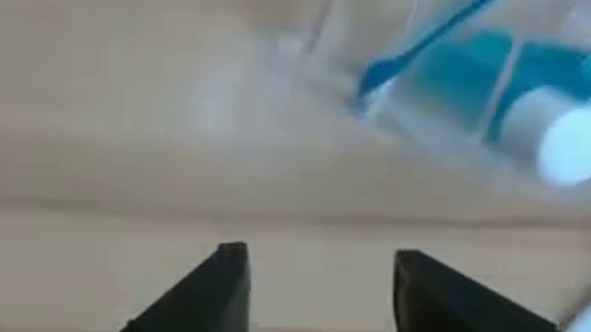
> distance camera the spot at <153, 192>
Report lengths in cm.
It's about 25.8cm away.
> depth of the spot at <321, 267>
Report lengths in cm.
About 28.6cm.
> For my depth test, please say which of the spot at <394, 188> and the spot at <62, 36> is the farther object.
the spot at <394, 188>
